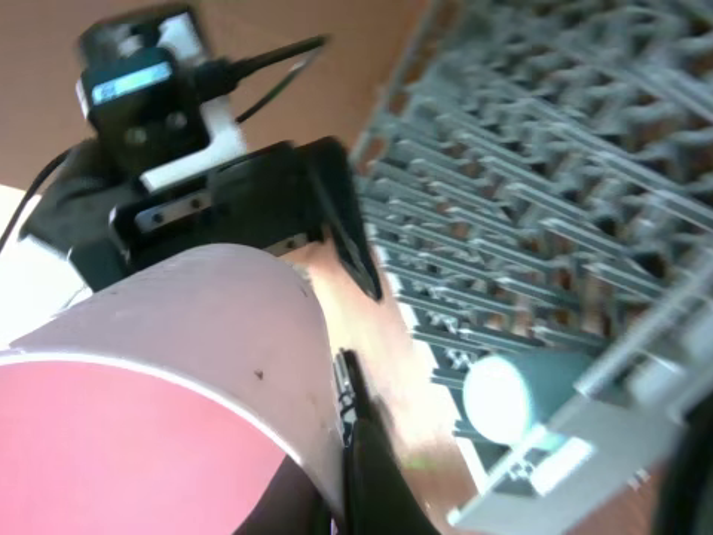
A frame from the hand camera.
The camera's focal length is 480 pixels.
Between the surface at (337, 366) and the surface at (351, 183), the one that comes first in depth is the surface at (351, 183).
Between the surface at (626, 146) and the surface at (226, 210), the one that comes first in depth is the surface at (226, 210).
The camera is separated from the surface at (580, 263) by 40.2 cm.
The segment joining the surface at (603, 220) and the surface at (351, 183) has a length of 26.3 cm.
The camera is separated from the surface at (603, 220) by 39.8 cm.
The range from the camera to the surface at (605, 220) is 39.7 cm.
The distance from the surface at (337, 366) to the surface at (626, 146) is 50.6 cm.
